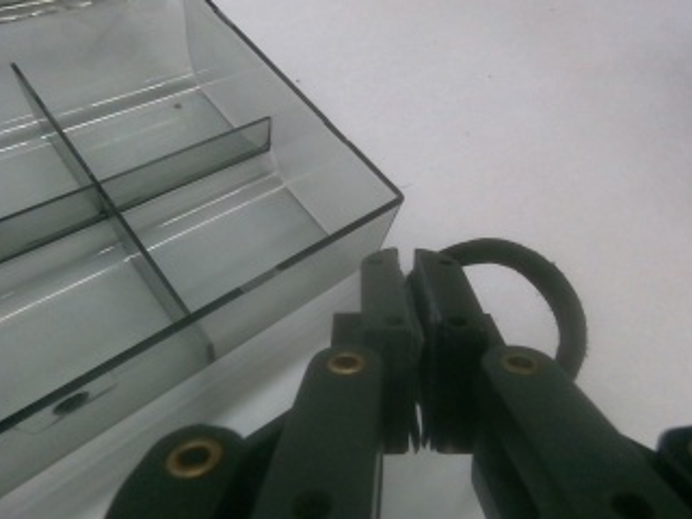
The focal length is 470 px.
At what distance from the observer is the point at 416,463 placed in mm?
136

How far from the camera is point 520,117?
23.4cm

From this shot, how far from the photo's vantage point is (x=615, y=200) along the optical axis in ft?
0.706

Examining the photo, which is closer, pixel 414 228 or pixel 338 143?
pixel 338 143

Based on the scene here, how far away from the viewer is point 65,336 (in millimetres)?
137

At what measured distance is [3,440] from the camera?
0.283 ft

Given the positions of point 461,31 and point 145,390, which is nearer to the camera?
point 145,390

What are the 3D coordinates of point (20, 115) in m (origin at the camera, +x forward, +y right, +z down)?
(0.168, -0.114, -0.051)

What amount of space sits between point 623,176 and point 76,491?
0.252 meters

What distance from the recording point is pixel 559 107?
0.807 feet

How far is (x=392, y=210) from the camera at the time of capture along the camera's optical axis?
0.129 meters

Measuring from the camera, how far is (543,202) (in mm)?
206

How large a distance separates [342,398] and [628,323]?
16.0cm

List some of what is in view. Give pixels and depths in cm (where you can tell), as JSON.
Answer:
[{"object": "box", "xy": [117, 228], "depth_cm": 15.0}, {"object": "ring", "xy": [552, 297]}]

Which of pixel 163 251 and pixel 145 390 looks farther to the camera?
pixel 163 251

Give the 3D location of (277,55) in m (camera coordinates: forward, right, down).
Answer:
(0.223, -0.032, -0.097)

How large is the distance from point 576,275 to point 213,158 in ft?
0.480

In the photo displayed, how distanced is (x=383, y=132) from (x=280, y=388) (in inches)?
4.82
